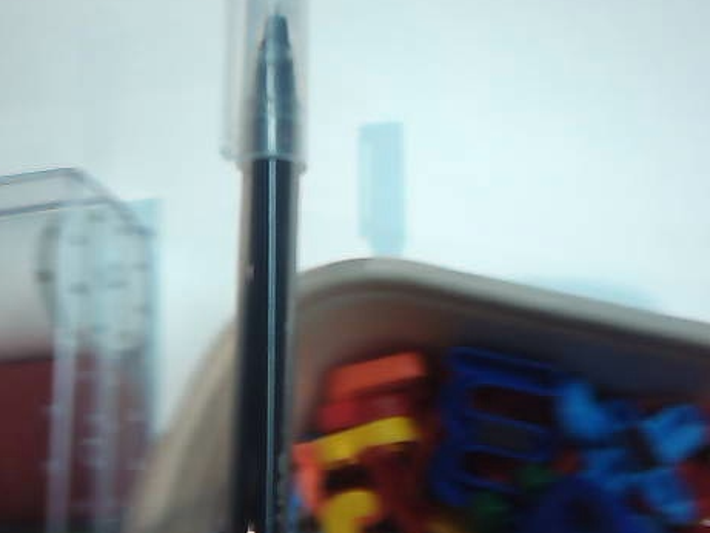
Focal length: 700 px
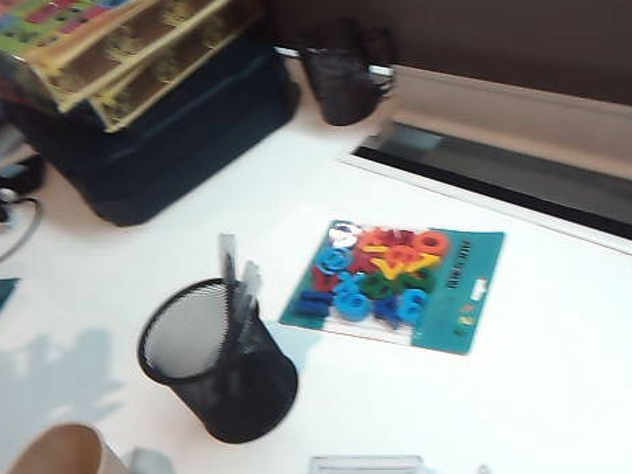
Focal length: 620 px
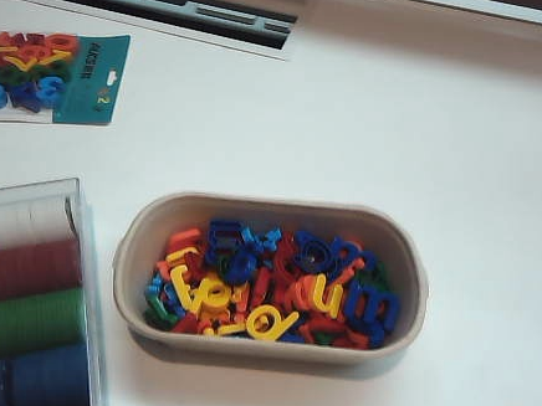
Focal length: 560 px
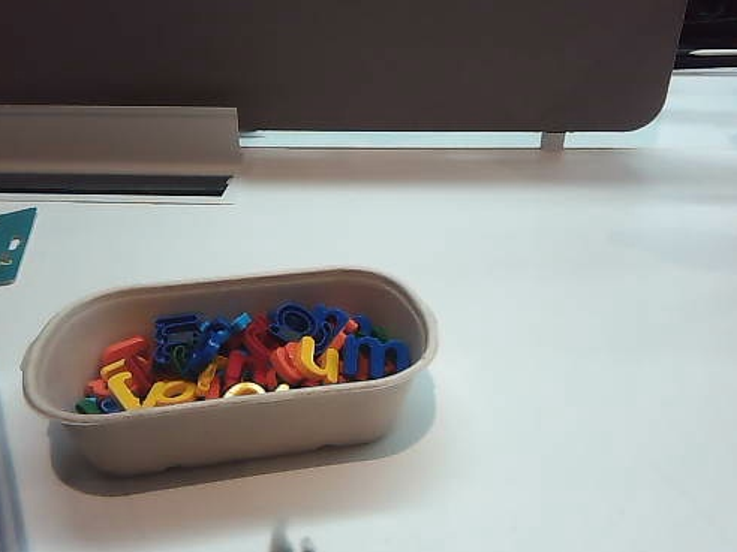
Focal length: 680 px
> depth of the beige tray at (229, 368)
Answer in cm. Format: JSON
{"result_cm": 33.4}
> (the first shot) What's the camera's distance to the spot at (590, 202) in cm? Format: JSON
{"result_cm": 19.0}
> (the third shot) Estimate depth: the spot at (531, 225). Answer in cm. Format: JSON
{"result_cm": 44.7}
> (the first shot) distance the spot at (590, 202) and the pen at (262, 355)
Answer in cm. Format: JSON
{"result_cm": 13.0}
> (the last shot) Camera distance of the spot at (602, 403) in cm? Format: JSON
{"result_cm": 35.6}
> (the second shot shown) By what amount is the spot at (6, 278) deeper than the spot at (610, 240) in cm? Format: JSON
{"result_cm": 23.3}
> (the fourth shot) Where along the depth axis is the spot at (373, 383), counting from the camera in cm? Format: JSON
{"result_cm": 29.1}
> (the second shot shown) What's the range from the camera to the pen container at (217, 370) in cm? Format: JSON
{"result_cm": 42.0}
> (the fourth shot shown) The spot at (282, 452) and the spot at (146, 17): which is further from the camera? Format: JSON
{"result": "spot at (146, 17)"}
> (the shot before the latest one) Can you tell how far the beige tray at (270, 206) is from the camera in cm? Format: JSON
{"result_cm": 38.4}
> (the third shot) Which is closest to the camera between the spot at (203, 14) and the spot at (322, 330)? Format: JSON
{"result": "spot at (322, 330)"}
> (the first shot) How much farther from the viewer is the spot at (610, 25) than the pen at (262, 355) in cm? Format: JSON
{"result_cm": 11.7}
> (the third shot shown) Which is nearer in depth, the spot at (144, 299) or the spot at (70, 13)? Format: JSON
{"result": "spot at (144, 299)"}
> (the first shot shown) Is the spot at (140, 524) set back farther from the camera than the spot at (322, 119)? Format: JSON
{"result": false}
